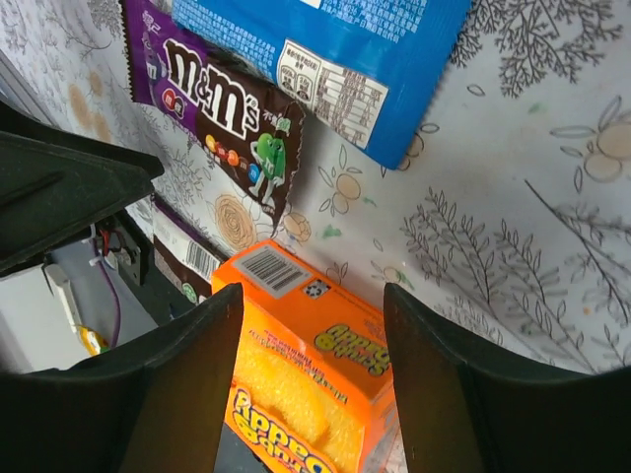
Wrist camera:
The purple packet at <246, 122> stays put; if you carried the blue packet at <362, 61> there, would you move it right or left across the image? left
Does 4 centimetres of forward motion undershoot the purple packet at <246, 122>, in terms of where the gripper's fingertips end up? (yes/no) yes
